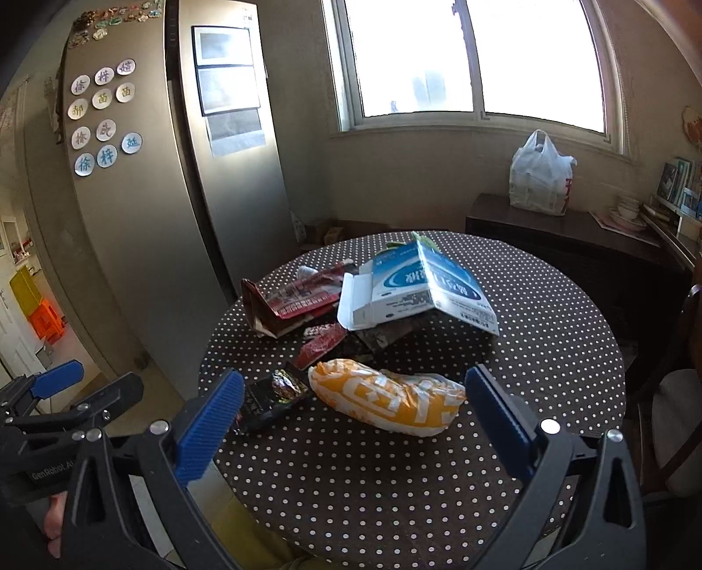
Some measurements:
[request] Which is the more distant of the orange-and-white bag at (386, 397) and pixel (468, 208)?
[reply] Pixel (468, 208) is more distant.
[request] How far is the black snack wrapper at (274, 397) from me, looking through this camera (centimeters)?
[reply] Somewhere near 25.2 cm.
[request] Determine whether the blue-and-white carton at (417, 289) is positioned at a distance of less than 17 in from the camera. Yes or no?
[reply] yes
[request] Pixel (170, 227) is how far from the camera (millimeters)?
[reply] Roughly 828 mm from the viewpoint.
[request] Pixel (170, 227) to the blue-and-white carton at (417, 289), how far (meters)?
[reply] I'd say 0.966 m.
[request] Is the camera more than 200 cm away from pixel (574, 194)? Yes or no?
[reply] no
